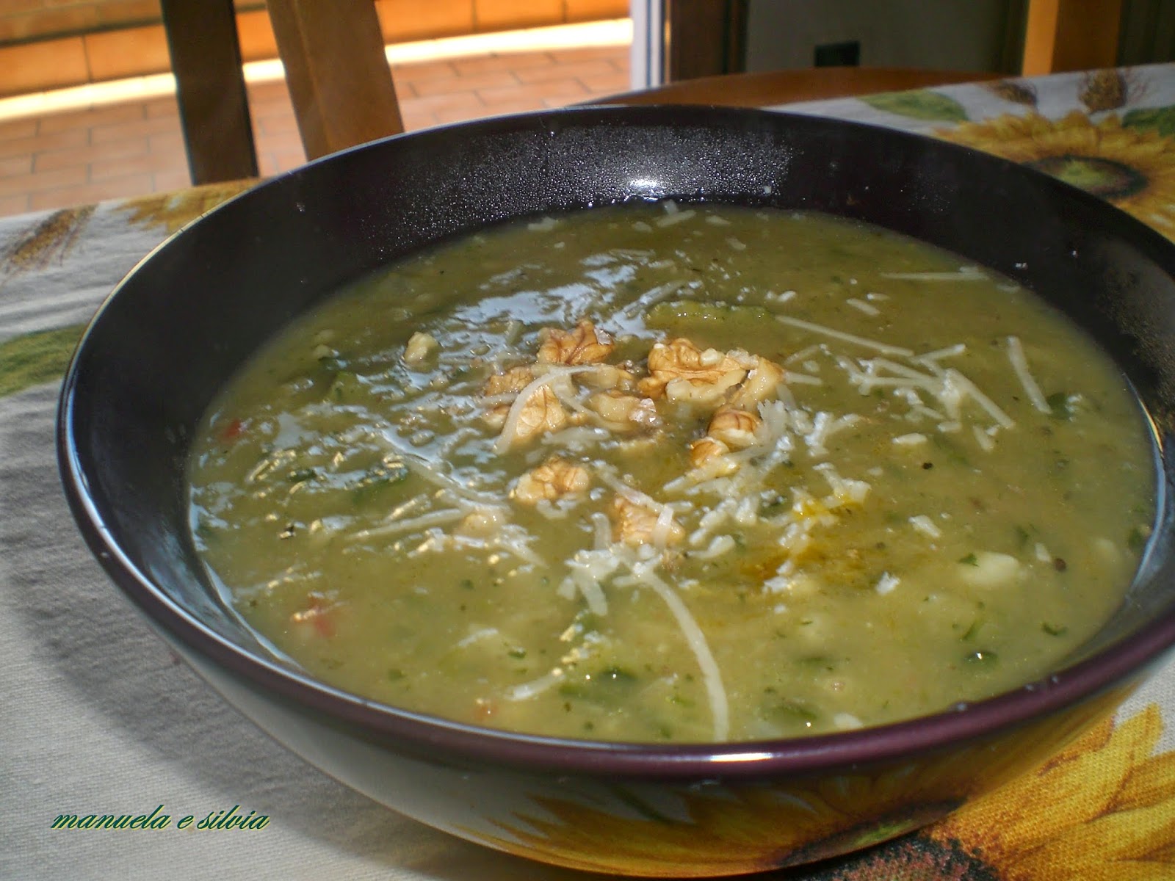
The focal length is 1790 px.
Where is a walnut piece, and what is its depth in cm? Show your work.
Position in the image: (551, 481)
Opposite edges: (512, 493), (587, 473)
Apparent size = √((587 - 512)² + (493 - 473)²) = 78 px
Real size ≈ 1.3 cm
Distance = focal length × real size / apparent size = 1790 × 1.3 / 78 = 29.8 cm
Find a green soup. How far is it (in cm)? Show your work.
Position in the image: (677, 477)
Opposite edges: (197, 484), (1149, 477)
Apparent size = √((1149 - 197)² + (484 - 477)²) = 952 px
Real size ≈ 16.2 cm
Distance = focal length × real size / apparent size = 1790 × 16.2 / 952 = 30.5 cm
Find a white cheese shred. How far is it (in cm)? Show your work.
Position in the image: (844, 336)
Opposite edges: (775, 317), (912, 354)
Apparent size = √((912 - 775)² + (354 - 317)²) = 142 px
Real size ≈ 2.7 cm
Distance = focal length × real size / apparent size = 1790 × 2.7 / 142 = 34.0 cm
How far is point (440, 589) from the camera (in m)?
0.286
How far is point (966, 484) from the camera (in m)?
0.303
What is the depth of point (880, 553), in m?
0.289
